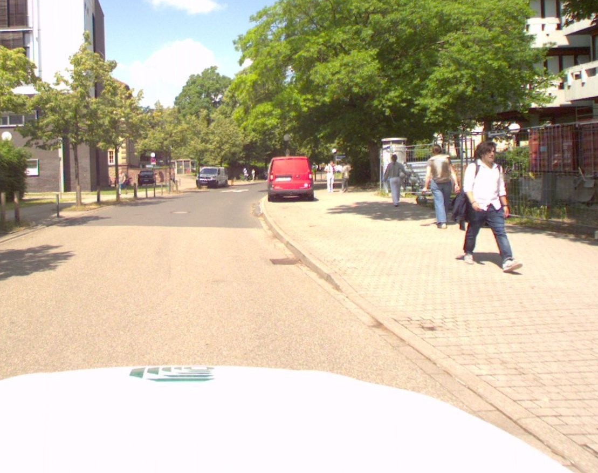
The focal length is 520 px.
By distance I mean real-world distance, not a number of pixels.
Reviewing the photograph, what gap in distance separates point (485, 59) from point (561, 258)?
20.9m

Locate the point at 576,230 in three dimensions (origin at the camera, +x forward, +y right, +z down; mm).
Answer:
(11101, 4755, -200)

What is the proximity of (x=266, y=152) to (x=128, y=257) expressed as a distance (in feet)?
202

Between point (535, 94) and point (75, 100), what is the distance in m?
31.5

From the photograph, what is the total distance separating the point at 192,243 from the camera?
10.6 m

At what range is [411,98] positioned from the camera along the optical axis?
3096cm

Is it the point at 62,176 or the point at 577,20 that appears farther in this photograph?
the point at 62,176

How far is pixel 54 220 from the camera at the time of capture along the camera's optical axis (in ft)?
51.0

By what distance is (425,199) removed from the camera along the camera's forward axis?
1187 cm

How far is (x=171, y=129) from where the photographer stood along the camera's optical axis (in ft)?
114

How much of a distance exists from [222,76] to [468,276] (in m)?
74.3

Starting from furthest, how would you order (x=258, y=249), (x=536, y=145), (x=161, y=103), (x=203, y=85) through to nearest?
1. (x=203, y=85)
2. (x=161, y=103)
3. (x=536, y=145)
4. (x=258, y=249)

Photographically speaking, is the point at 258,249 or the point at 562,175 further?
the point at 562,175

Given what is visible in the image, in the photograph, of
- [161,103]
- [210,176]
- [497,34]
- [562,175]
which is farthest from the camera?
[210,176]

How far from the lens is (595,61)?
38402mm

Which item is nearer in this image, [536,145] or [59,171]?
[536,145]

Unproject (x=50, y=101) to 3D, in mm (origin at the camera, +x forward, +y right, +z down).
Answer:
(19284, -10099, -5340)

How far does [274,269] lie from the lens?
8.18 meters

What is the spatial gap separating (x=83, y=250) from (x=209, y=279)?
12.1ft

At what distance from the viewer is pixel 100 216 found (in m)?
16.8

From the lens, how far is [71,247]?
10.0 m

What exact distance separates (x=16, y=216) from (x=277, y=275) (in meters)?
13.0

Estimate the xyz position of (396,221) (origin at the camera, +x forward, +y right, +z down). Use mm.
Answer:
(13198, 2084, -408)
